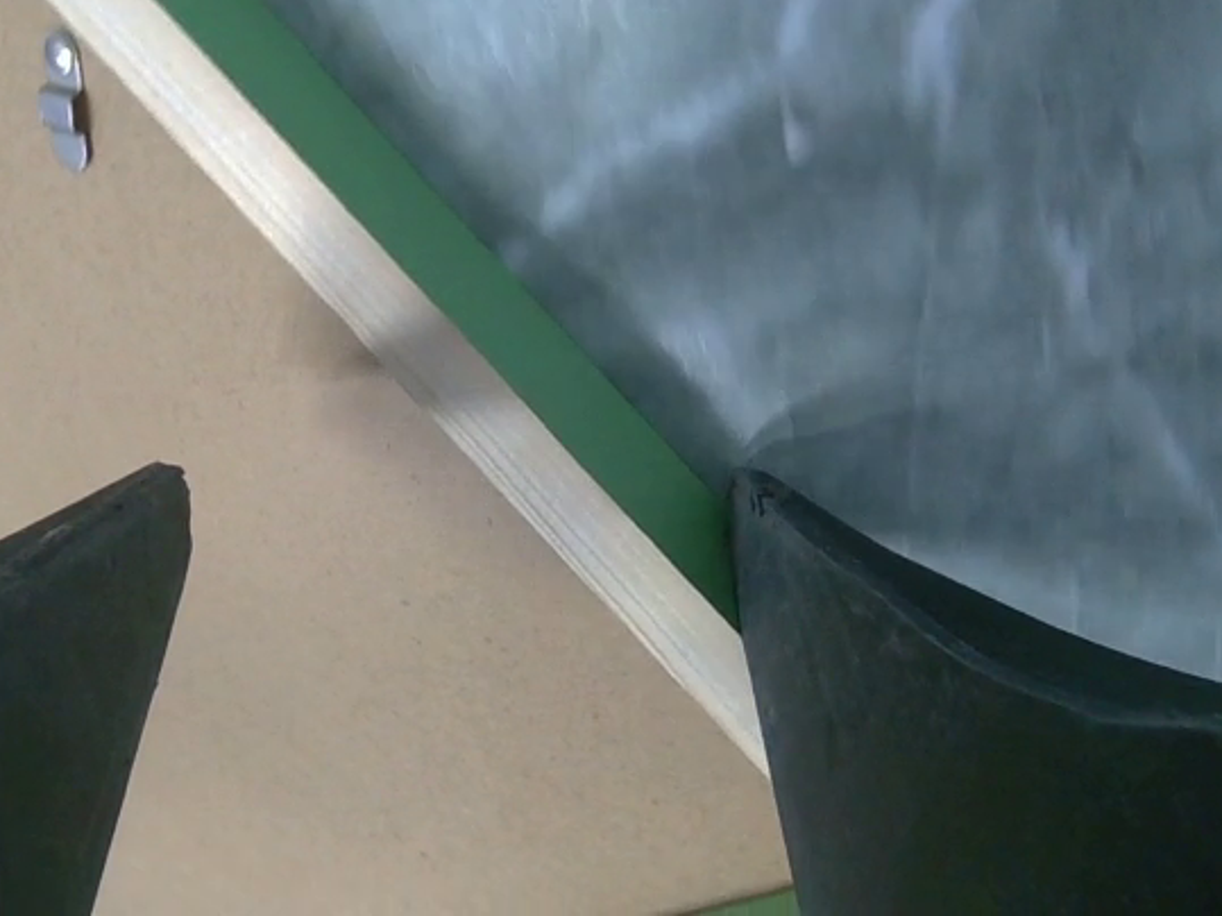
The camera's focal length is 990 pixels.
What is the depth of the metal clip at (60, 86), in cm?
16.7
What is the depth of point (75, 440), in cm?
21.5
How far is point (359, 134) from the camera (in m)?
0.15
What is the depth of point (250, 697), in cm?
23.2
